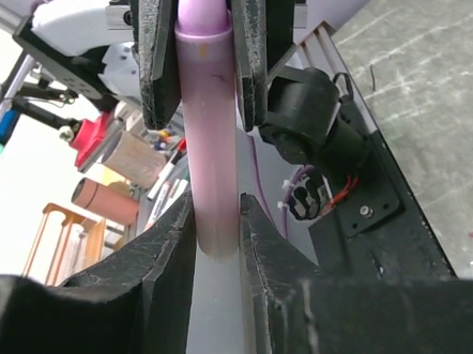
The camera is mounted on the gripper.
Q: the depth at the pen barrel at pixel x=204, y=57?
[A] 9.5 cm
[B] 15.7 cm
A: [A]
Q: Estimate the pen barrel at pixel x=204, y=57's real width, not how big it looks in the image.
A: 1.2 cm
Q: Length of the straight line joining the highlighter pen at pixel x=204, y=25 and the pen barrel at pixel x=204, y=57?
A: 0.7 cm
